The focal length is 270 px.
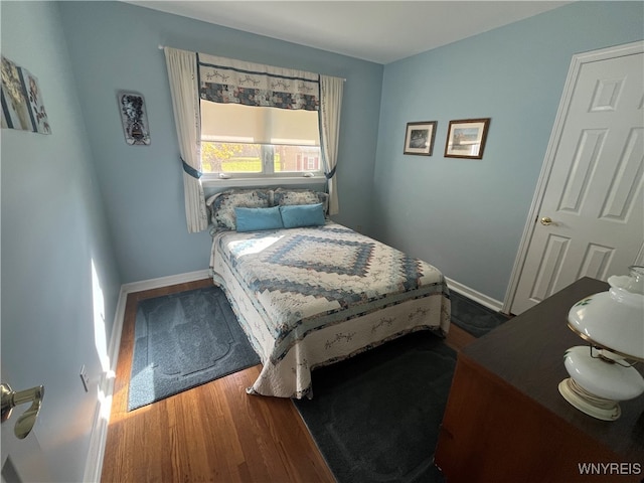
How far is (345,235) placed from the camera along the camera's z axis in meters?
2.76

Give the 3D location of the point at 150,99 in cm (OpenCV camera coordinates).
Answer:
(-152, -126, 241)

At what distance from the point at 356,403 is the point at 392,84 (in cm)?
348

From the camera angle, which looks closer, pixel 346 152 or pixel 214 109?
pixel 214 109

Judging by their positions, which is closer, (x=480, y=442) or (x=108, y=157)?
(x=480, y=442)

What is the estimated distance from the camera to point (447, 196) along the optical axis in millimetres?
2973

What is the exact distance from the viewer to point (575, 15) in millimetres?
1908

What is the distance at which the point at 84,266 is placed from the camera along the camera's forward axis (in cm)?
156

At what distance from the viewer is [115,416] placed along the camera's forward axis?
152 centimetres

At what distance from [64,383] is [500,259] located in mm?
3150

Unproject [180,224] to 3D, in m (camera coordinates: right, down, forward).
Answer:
(-1.48, -0.17, 2.84)

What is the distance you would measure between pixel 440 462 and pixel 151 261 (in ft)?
9.45

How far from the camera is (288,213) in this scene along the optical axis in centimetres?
295

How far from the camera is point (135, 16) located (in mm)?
2205

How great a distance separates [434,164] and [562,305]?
6.85ft

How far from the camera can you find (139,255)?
107 inches

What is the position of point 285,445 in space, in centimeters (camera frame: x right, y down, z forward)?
(-19, 106, 141)

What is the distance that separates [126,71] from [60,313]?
2.14 metres

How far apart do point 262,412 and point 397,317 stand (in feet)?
3.45

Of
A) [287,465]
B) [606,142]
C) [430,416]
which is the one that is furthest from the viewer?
[606,142]

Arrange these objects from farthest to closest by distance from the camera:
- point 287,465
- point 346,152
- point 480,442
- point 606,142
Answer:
point 346,152, point 606,142, point 287,465, point 480,442

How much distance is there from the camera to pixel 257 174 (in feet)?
10.2

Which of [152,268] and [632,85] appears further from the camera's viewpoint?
[152,268]
